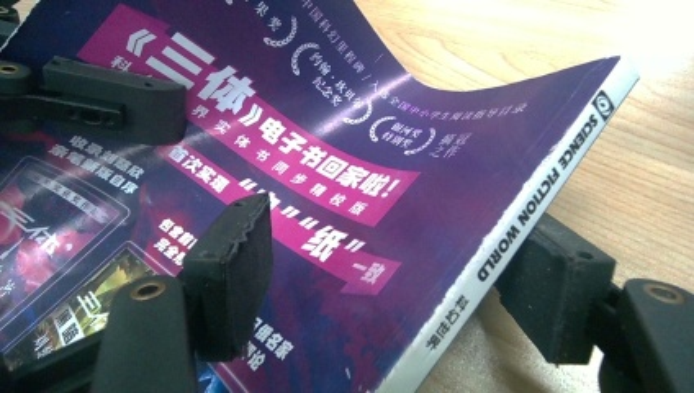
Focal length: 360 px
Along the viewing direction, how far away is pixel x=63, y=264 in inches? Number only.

4.8

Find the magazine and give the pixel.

x=328, y=164

